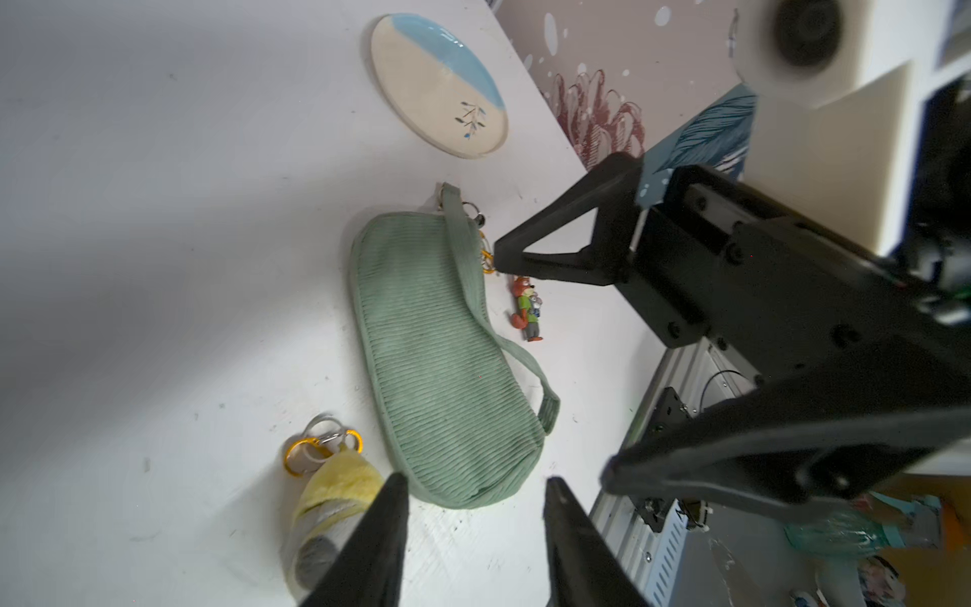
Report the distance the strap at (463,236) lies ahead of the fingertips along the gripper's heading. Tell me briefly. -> About 273 millimetres, forward only.
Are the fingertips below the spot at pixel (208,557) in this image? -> No.
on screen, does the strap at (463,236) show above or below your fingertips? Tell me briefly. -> The strap at (463,236) appears above the fingertips in the picture.
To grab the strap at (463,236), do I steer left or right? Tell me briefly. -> The strap at (463,236)? left.
